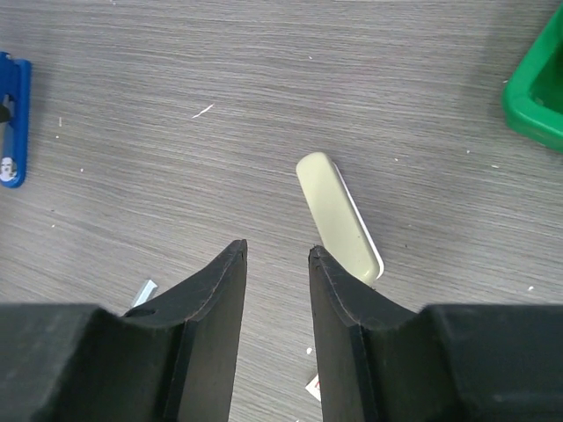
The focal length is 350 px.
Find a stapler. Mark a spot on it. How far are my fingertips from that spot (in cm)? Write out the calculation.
Where the fingertips would meet: at (276, 252), depth ≈ 14.9 cm
Stapler: at (14, 70), depth ≈ 39.6 cm
Ahead = object depth - fingertip depth = 39.6 - 14.9 = 24.7 cm
Right of the fingertips ≈ -30.9 cm
Down from the fingertips ≈ -18.0 cm
Distance = √(ahead² + right² + down²) = √(24.7² + (-30.9)² + (-18.0)²) = 43.5 cm
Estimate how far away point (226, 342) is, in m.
0.10
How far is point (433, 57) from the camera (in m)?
0.27
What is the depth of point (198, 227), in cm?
32.8
